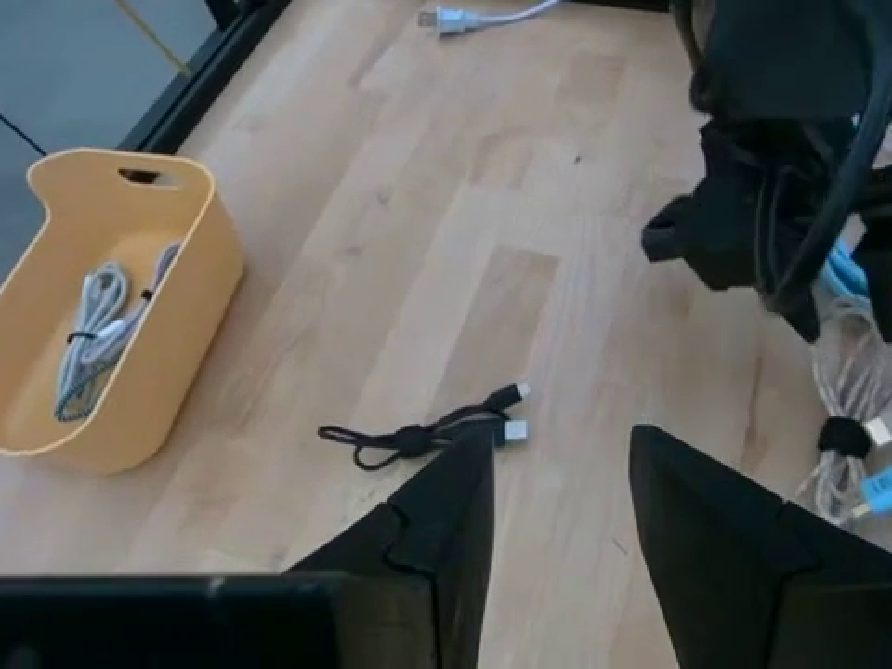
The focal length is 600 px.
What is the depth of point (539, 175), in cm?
46.1
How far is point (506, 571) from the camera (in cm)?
32.9
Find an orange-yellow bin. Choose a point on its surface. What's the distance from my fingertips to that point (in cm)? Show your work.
Where the fingertips would meet: pixel (558, 446), depth ≈ 11.0 cm
Orange-yellow bin: pixel (183, 279), depth ≈ 36.1 cm
Forward = object depth − fingertip depth = 36.1 − 11.0 = 25.1 cm
Right of the fingertips ≈ -20.3 cm
Down from the fingertips ≈ -5.6 cm
Straight-line distance = √(forward² + right² + down²) = √(25.1² + (-20.3)² + (-5.6)²) = 32.8 cm
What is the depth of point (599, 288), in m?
0.408
